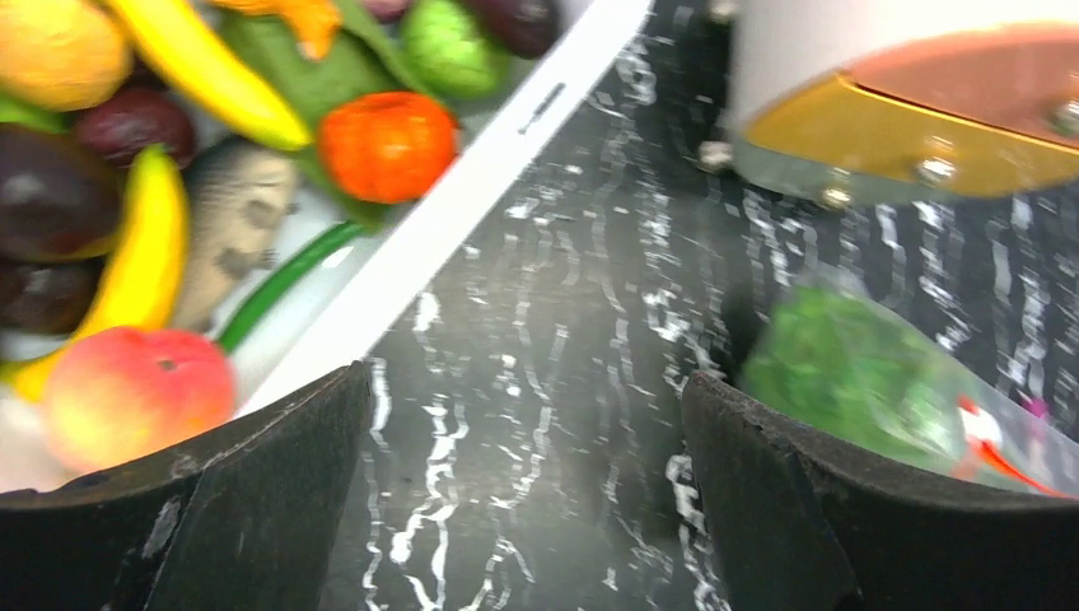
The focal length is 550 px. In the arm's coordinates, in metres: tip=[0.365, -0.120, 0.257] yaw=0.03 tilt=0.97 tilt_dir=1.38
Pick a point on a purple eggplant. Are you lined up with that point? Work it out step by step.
Purple eggplant: pixel (537, 32)
Where the gripper would land if it went straight down: (423, 358)
Offset right in the picture ≈ 0.049 m
Offset up in the picture ≈ 0.184 m
Picture right, in the arm's axes = (cos(yaw), sin(yaw)) = (cos(0.03), sin(0.03)) = (1.000, 0.030)
Picture up, in the arm's axes = (-sin(yaw), cos(yaw)) = (-0.030, 1.000)
Move = offset right × picture right + offset up × picture up = 0.049 × (1.000, 0.030) + 0.184 × (-0.030, 1.000) = (0.043, 0.185) m
New position = tip + move = (0.365, -0.120) + (0.043, 0.185) = (0.408, 0.065) m
Length of the move = √(0.043² + 0.185²) = 0.190 m
Lined up (within 0.02 m)? 0.190 ≥ 0.02, so no
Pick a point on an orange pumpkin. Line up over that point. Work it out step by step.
Orange pumpkin: pixel (387, 134)
Where the gripper would land if it went straight down: (423, 358)
Offset right in the picture ≈ -0.030 m
Offset up in the picture ≈ 0.121 m
Picture right, in the arm's axes = (cos(yaw), sin(yaw)) = (cos(0.03), sin(0.03)) = (1.000, 0.030)
Picture up, in the arm's axes = (-sin(yaw), cos(yaw)) = (-0.030, 1.000)
Move = offset right × picture right + offset up × picture up = -0.030 × (1.000, 0.030) + 0.121 × (-0.030, 1.000) = (-0.034, 0.120) m
New position = tip + move = (0.365, -0.120) + (-0.034, 0.120) = (0.331, 0.000) m
Length of the move = √((-0.034)² + 0.120²) = 0.125 m
Already lined up (within 0.02 m)? 0.125 ≥ 0.02, so no
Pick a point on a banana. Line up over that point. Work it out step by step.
Banana: pixel (185, 51)
Where the gripper would land if it went straight down: (423, 358)
Offset right in the picture ≈ -0.132 m
Offset up in the picture ≈ 0.159 m
Picture right, in the arm's axes = (cos(yaw), sin(yaw)) = (cos(0.03), sin(0.03)) = (1.000, 0.030)
Picture up, in the arm's axes = (-sin(yaw), cos(yaw)) = (-0.030, 1.000)
Move = offset right × picture right + offset up × picture up = -0.132 × (1.000, 0.030) + 0.159 × (-0.030, 1.000) = (-0.137, 0.155) m
New position = tip + move = (0.365, -0.120) + (-0.137, 0.155) = (0.228, 0.035) m
Length of the move = √((-0.137)² + 0.155²) = 0.207 m
Already lined up (within 0.02 m)? 0.207 ≥ 0.02, so no
